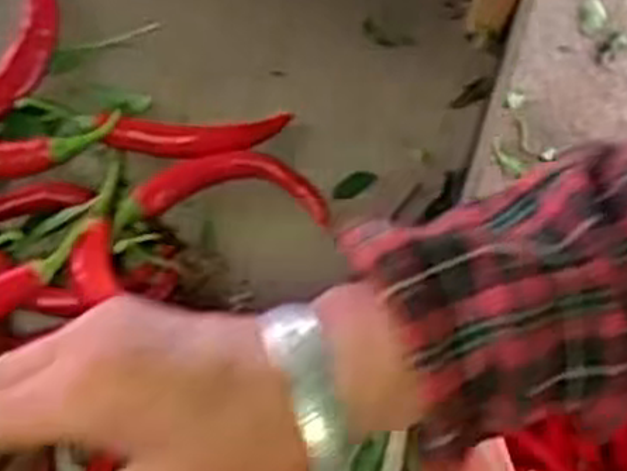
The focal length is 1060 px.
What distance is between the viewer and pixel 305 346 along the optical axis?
1.113 feet

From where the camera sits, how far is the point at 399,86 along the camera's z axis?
58.7 centimetres

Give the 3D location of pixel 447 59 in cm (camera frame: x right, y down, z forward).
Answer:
(7.4, -9.8, 59.7)

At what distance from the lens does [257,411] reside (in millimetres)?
330

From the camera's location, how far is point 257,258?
0.538 m

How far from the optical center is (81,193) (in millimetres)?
525

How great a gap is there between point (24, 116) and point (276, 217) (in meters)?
0.143

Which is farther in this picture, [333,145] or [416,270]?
[333,145]

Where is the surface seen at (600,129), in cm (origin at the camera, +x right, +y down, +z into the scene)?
(39.8, -14.9, 151.3)

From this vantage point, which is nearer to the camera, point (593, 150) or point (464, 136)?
point (593, 150)

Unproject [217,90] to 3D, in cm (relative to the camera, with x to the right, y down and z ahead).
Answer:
(-5.2, -7.8, 56.9)

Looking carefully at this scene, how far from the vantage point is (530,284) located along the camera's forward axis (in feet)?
1.044

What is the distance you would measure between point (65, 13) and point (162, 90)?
0.246 ft

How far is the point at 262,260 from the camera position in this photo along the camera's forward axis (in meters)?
0.538

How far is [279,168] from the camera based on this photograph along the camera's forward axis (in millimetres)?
546

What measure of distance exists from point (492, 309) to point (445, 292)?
0.049 ft

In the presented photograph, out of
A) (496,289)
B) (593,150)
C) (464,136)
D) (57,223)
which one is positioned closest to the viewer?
(496,289)

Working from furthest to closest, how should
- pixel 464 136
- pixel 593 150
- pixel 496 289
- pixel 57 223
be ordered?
pixel 464 136, pixel 57 223, pixel 593 150, pixel 496 289

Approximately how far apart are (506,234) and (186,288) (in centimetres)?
21.6

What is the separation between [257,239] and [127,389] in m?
0.222

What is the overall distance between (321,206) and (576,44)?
1.093m

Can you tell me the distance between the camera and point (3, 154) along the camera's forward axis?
529mm

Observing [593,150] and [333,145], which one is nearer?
[593,150]
